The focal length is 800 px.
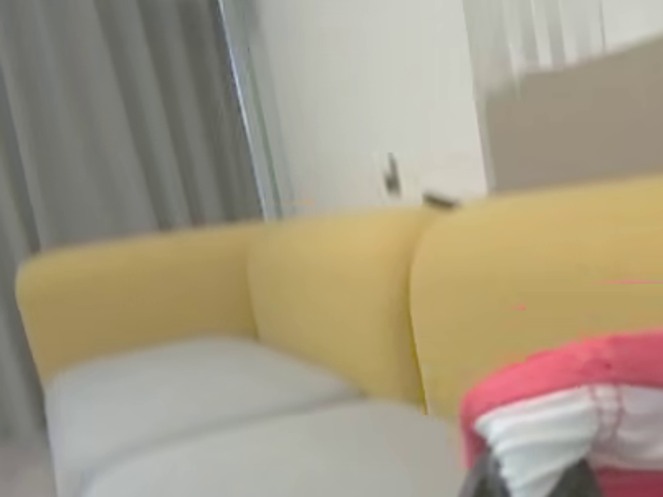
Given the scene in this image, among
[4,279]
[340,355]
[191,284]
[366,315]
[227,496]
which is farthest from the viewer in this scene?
[4,279]

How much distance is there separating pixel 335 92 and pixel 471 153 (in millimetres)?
799

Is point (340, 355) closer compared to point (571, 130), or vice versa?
point (571, 130)

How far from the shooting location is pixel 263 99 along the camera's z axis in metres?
3.20

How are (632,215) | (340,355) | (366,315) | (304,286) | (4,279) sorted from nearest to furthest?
(632,215) → (366,315) → (340,355) → (304,286) → (4,279)

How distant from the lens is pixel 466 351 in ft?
4.16

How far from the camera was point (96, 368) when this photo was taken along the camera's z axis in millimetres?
2291

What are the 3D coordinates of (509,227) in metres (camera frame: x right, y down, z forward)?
(0.258, -0.035, 1.179)

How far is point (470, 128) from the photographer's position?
1.79 meters

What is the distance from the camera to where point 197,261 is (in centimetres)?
261.8

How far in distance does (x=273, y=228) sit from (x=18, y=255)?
4.049 feet

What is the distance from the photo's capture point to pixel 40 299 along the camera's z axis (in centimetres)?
266.3

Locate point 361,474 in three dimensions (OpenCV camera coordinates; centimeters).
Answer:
(3.5, 28.8, 102.0)

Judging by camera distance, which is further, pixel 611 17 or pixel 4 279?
pixel 4 279

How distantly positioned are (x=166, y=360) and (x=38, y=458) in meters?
0.92

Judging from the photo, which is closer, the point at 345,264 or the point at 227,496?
the point at 227,496

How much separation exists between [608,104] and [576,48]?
0.44m

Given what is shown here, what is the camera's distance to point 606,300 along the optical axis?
2.989ft

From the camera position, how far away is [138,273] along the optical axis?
2631 mm

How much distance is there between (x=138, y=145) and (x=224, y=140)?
1.045 ft

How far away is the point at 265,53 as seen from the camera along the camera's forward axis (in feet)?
10.15

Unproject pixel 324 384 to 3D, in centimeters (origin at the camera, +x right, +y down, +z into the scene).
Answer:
(-1.6, 27.9, 168.4)

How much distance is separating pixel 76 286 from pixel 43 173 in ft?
2.66
